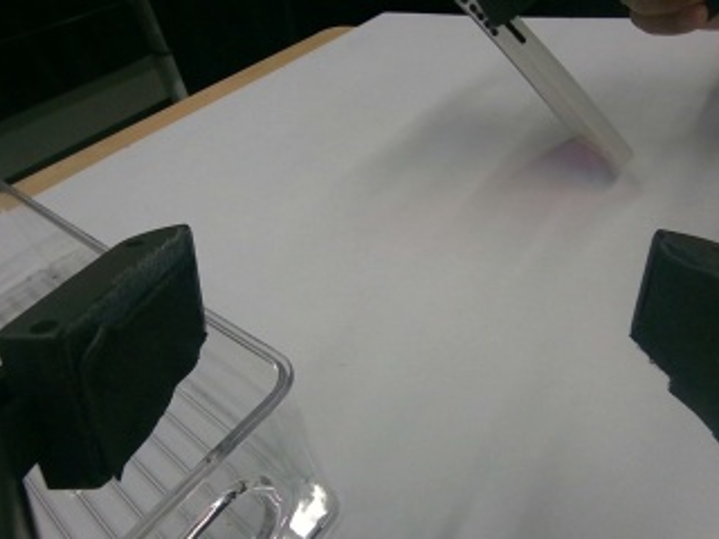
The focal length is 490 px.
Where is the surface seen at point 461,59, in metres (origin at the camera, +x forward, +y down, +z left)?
(0.477, -0.208, -0.102)

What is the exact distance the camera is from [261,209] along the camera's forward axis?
328mm

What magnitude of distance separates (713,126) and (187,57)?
2.327 meters

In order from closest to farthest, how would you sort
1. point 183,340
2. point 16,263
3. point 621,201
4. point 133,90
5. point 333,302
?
point 183,340 → point 333,302 → point 621,201 → point 16,263 → point 133,90

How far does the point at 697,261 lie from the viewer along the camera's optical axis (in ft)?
0.252

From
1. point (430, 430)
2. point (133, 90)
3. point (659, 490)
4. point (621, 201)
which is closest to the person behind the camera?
point (659, 490)

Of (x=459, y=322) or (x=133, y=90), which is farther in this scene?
(x=133, y=90)

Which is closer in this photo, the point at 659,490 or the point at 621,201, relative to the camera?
the point at 659,490

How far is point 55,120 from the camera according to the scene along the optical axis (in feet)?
5.231

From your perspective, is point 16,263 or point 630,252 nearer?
point 630,252

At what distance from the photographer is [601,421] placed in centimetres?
17.7

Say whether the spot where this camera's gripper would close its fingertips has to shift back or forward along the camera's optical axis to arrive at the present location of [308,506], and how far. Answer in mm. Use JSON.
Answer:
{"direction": "forward", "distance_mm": 52}

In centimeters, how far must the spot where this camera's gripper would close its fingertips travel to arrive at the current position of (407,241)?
16.7

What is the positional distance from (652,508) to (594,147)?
0.210m

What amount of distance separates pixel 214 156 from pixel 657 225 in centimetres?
32.0

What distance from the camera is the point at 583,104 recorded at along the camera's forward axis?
275mm

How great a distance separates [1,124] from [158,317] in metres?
1.805

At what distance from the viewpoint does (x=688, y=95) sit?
0.355 metres

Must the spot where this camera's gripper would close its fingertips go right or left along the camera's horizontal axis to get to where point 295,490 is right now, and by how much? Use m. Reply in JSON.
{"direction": "left", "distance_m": 0.035}

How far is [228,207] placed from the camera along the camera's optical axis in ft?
1.103

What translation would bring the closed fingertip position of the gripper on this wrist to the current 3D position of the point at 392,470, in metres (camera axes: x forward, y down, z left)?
(0.066, 0.071, 0.004)

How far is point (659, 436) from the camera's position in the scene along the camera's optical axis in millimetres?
168

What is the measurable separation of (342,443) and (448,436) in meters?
0.041

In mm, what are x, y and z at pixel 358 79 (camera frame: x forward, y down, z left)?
(479, -187, 1)

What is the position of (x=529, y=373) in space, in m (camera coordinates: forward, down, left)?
(0.198, 0.043, -0.070)

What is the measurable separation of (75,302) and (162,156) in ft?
1.252

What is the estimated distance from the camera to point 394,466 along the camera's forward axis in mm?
178
